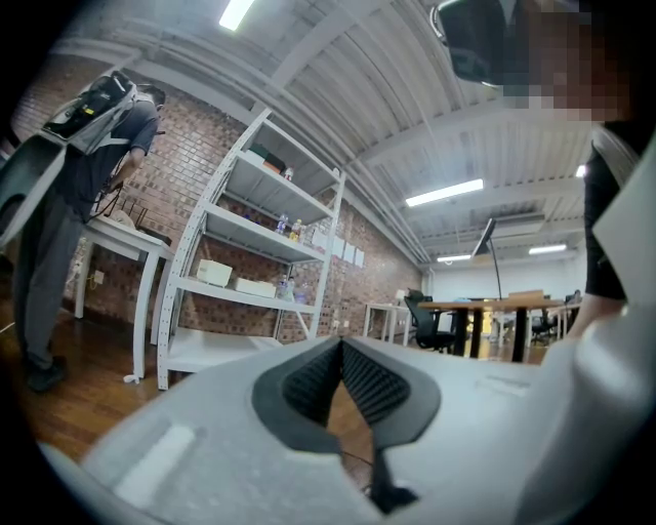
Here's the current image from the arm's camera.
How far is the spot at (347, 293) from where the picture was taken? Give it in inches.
Roughly 90.5in.

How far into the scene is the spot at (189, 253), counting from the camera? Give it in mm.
Estimated at 976mm.

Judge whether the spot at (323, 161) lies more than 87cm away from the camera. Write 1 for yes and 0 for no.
1

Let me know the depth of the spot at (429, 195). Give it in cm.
193.1cm or so.

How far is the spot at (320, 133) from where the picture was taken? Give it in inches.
It's 71.4in away.

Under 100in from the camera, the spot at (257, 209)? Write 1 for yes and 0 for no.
1

